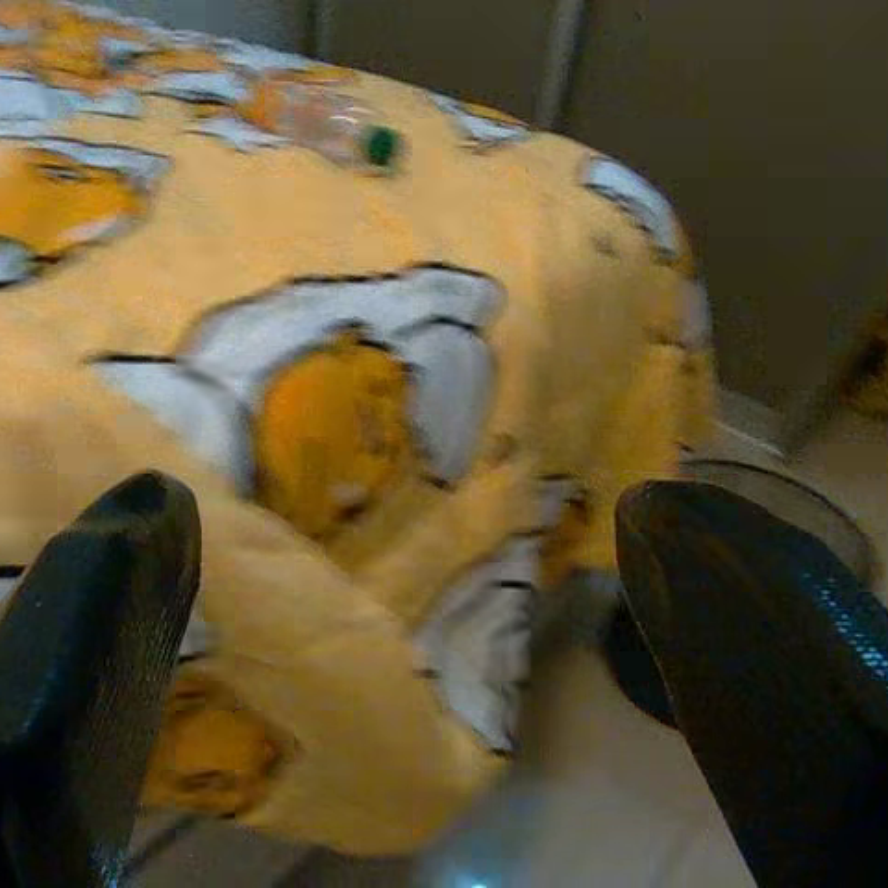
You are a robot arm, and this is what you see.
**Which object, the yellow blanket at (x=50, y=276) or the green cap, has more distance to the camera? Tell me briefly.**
The green cap, it's more distant.

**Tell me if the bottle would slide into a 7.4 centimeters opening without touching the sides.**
yes

